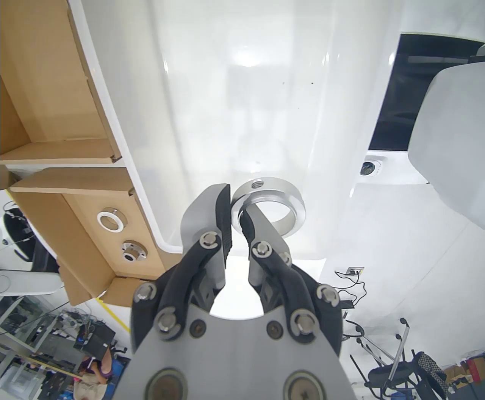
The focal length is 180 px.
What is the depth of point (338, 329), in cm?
6.2
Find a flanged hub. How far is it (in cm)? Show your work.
Pixel: (133, 252)
Opposite edges: (122, 252), (145, 248)
Size in the image = sqrt((145 - 122)**2 + (252 - 248)**2) = 23 px
True size ~ 4.5 cm
Depth = focal length * true size / size in the image = 180 * 4.5 / 23 = 35.2 cm
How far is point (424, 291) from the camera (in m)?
1.605
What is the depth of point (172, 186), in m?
0.282
